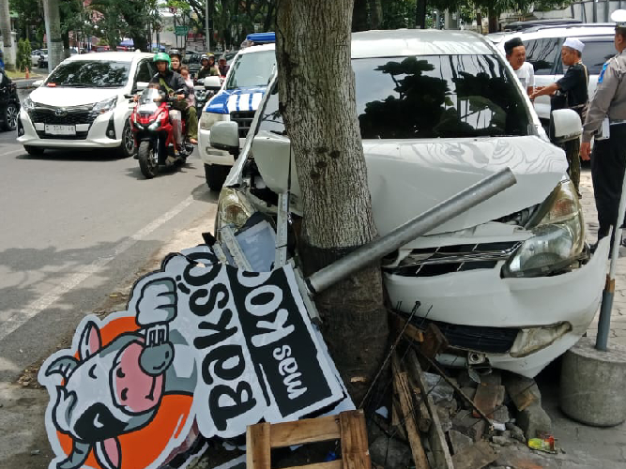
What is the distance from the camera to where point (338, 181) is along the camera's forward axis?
3457 millimetres

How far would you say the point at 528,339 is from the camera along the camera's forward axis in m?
3.73

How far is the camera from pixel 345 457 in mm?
3092

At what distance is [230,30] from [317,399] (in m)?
45.0

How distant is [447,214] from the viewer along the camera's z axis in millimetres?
3488

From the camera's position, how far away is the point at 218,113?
10.0 m

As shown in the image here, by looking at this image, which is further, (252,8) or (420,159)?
(252,8)

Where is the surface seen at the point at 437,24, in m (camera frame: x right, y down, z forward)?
(4.40, -7.40, 26.60)

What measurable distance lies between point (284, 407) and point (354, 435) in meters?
0.32

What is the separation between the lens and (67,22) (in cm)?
3941

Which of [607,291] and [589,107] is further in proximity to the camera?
[589,107]

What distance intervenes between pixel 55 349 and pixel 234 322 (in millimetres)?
2073

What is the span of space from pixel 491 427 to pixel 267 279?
1.34 m

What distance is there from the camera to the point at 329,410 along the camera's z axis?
331cm

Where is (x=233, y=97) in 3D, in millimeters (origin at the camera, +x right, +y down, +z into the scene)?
(-1086, -1871, 10256)

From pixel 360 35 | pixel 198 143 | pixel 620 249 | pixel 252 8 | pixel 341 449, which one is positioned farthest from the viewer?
pixel 252 8

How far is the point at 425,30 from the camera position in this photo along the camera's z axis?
602 centimetres

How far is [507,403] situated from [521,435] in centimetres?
24

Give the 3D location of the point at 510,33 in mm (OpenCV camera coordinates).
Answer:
(3799, -3881, 14538)

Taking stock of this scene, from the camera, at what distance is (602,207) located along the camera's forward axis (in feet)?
21.5

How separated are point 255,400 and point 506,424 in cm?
138

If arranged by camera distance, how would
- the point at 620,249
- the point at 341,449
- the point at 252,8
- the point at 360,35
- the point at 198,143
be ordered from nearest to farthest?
the point at 341,449 < the point at 360,35 < the point at 620,249 < the point at 198,143 < the point at 252,8
